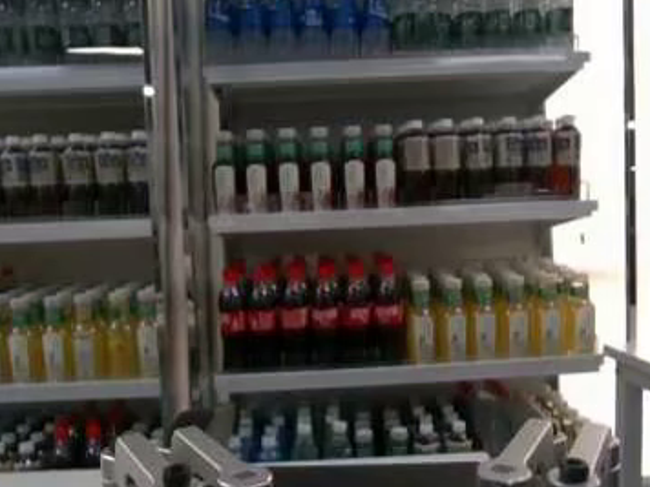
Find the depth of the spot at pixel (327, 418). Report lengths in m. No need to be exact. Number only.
1.4

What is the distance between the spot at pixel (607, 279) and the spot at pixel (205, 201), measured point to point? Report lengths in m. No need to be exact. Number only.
1.2

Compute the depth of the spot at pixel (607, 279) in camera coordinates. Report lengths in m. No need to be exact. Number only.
1.8

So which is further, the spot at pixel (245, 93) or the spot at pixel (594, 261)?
spot at pixel (594, 261)

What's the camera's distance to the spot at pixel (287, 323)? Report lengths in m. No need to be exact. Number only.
1.4

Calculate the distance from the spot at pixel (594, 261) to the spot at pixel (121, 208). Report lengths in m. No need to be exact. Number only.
1.3

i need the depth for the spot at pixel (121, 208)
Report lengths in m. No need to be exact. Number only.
1.4

